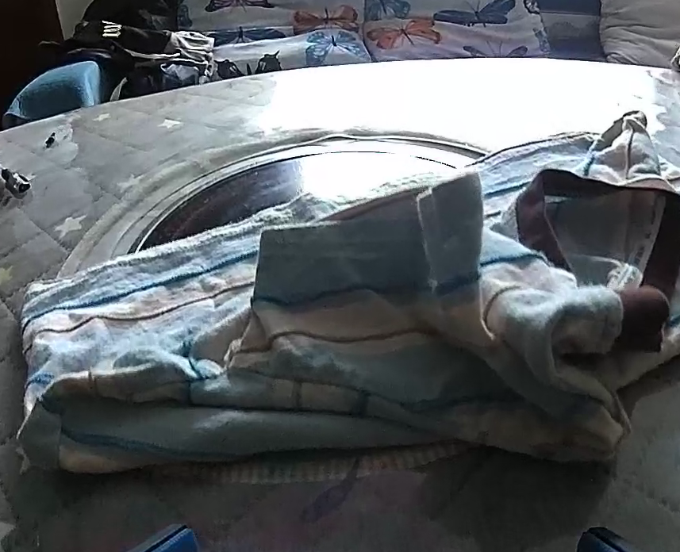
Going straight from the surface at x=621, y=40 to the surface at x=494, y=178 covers 1823 mm.
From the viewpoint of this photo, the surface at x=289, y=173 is 400 mm away.
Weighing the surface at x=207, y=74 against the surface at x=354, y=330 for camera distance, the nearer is the surface at x=354, y=330.
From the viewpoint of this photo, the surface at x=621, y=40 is 1769 mm away.
